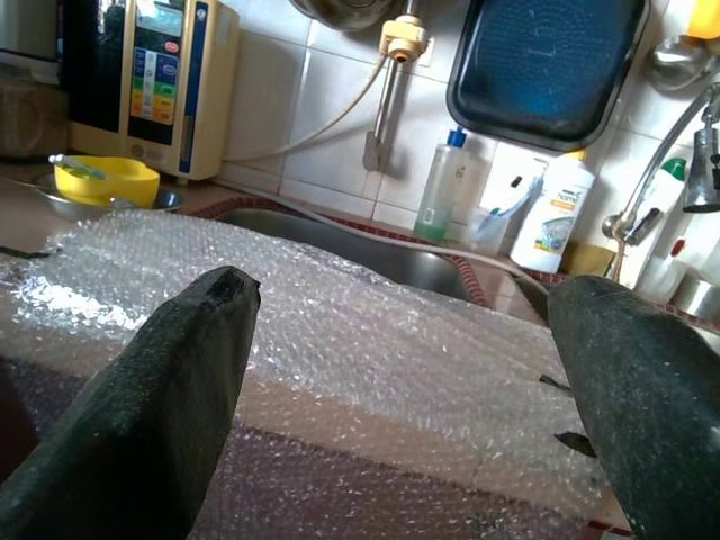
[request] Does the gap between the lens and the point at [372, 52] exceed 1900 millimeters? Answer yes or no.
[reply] no
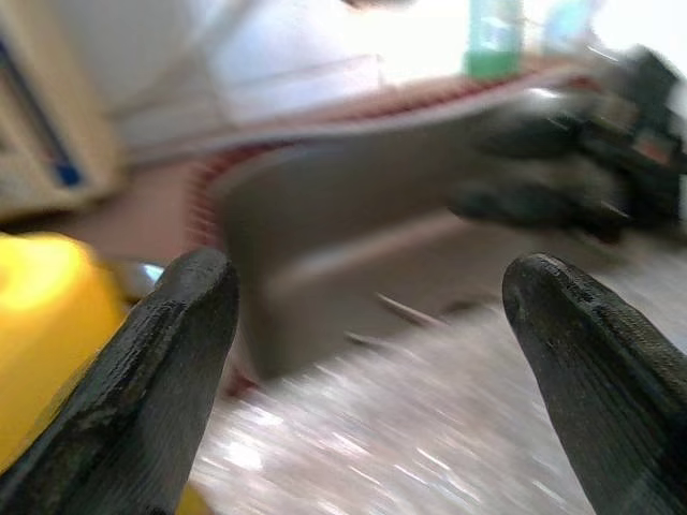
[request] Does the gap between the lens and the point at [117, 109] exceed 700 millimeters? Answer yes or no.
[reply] no
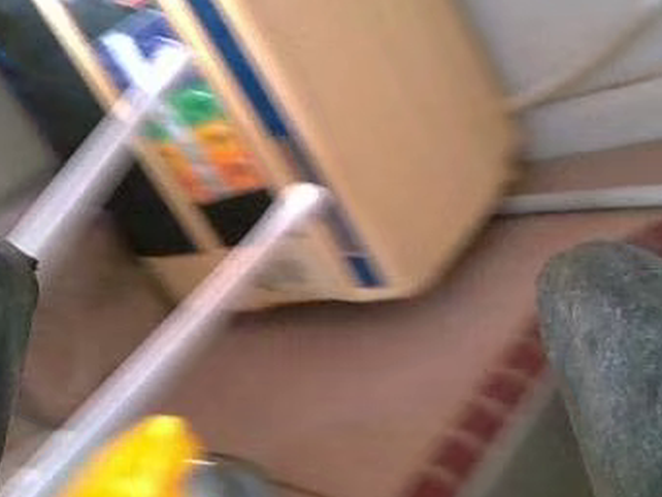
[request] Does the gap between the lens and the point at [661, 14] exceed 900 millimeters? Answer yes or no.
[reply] no
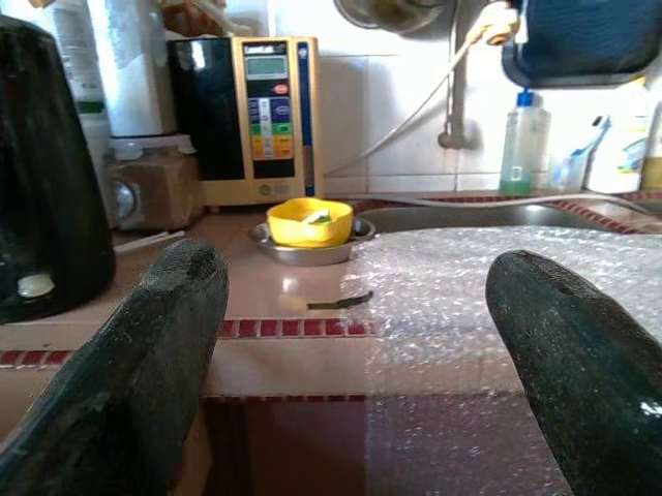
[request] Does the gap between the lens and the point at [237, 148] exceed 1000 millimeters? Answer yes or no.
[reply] no
